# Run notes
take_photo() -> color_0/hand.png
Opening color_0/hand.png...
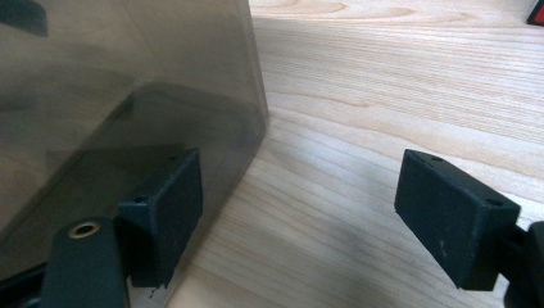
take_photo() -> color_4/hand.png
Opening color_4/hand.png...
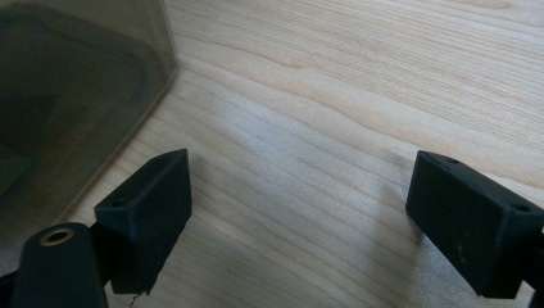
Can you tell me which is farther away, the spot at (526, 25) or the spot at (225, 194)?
The spot at (526, 25)
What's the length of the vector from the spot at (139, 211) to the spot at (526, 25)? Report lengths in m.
0.203 metres
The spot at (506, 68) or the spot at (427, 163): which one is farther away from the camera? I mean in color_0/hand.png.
The spot at (506, 68)
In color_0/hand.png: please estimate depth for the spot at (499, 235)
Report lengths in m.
0.064 metres
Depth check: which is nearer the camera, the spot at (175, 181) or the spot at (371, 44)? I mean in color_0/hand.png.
The spot at (175, 181)
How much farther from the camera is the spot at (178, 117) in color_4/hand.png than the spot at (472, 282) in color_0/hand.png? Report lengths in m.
0.053 metres
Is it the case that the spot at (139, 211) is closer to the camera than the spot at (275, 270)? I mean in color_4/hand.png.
Yes
